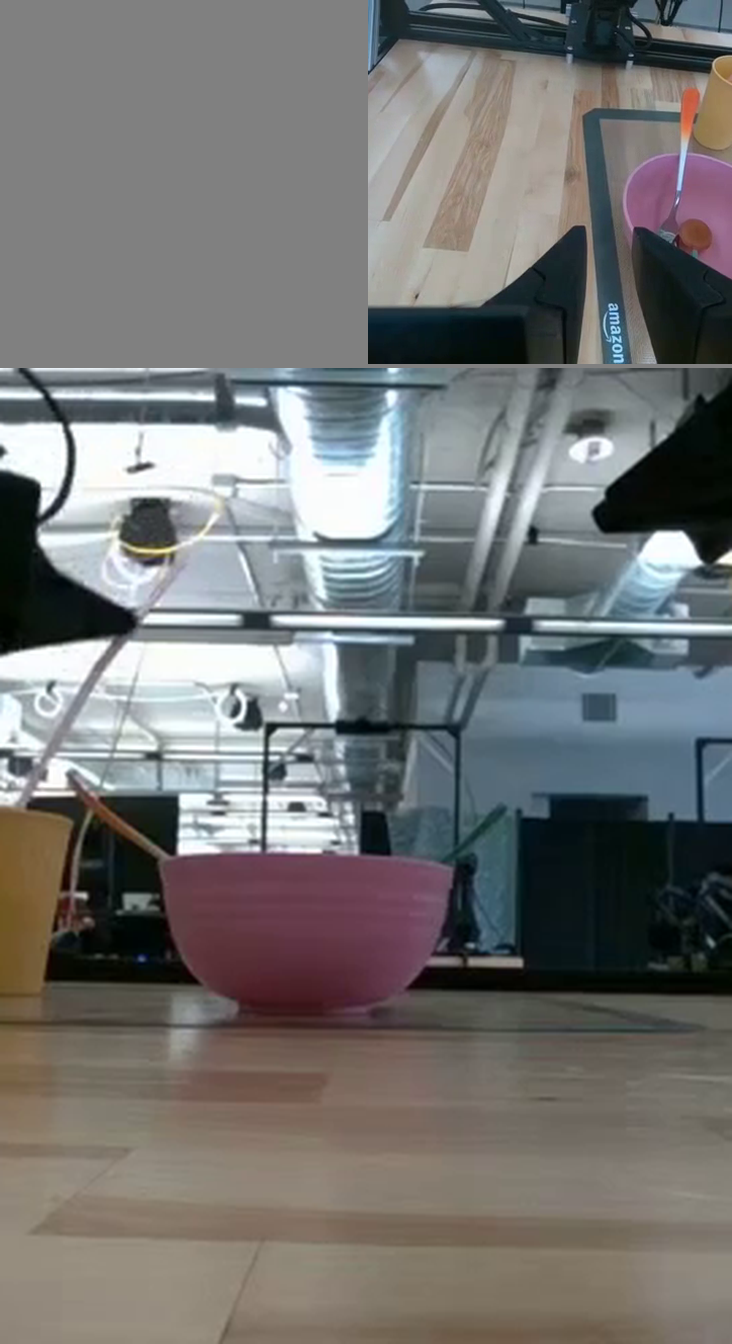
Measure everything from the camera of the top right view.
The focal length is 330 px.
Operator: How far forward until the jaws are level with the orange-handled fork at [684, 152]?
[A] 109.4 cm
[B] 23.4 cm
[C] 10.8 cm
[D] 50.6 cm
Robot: B
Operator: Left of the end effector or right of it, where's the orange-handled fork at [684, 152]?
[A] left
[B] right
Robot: B
